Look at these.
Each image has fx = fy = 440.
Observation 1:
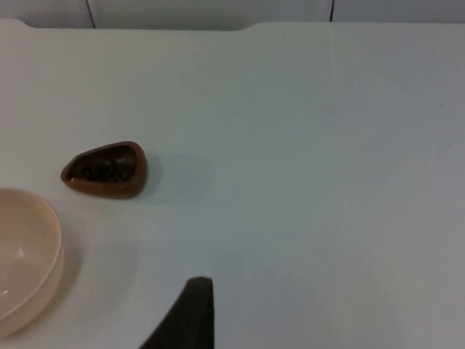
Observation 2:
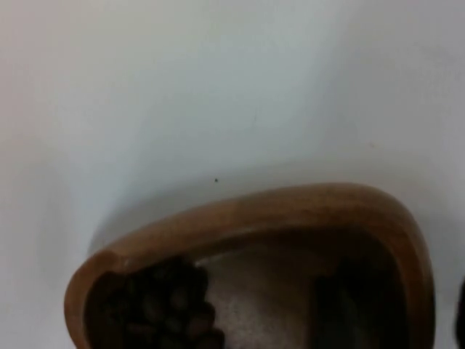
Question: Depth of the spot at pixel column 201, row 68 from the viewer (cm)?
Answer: about 13.0 centimeters

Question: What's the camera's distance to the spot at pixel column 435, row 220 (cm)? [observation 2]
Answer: about 13.0 centimeters

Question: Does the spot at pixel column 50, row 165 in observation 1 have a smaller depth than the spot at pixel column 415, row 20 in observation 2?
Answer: no

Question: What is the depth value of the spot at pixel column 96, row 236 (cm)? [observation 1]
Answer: about 46.7 centimeters

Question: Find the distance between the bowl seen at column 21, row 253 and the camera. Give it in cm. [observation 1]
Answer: about 45.7 centimeters

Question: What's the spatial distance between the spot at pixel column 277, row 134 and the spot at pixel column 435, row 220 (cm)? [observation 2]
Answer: about 5.2 centimeters

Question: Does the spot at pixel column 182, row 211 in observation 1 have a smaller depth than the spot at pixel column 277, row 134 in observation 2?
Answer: no

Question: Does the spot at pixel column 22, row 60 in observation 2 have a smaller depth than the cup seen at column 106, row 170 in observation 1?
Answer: yes

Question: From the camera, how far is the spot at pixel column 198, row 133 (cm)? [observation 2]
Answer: about 13.2 centimeters

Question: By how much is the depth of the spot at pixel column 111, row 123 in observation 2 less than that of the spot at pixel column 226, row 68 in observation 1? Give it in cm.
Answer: 51.7 centimeters

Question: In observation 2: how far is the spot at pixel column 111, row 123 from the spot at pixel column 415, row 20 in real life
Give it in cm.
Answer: about 9.2 centimeters

